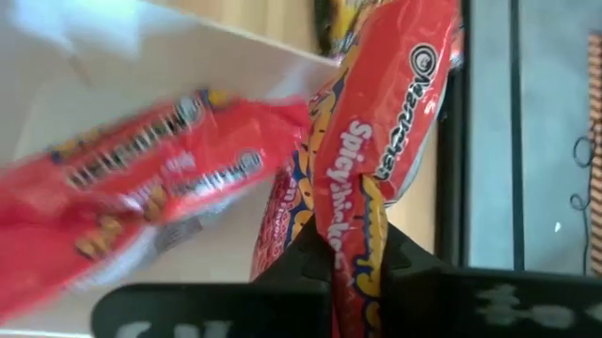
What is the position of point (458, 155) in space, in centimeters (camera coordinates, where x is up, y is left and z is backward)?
(1.2, -12.8, -25.0)

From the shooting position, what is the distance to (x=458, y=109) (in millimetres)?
253

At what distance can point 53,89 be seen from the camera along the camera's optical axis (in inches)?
6.89

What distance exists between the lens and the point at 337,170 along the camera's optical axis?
76 mm

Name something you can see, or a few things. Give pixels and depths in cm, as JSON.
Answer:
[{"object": "red spicy packet", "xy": [386, 141], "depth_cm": 7.5}]

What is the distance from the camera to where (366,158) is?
75mm

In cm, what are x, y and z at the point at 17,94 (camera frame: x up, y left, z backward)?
(4.2, 15.9, -17.0)

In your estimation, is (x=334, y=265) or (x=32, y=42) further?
(x=32, y=42)

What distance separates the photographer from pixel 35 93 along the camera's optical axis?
0.565 ft

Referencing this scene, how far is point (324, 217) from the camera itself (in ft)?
0.244

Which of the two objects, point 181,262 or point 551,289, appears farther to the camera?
point 181,262

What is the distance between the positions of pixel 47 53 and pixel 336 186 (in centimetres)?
19.8

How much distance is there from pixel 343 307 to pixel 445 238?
0.215 meters

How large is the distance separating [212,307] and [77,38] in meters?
0.211

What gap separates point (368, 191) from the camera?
7.4cm

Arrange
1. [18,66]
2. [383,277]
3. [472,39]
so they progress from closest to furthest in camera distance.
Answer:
1. [383,277]
2. [18,66]
3. [472,39]

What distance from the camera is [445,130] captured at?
25.9cm
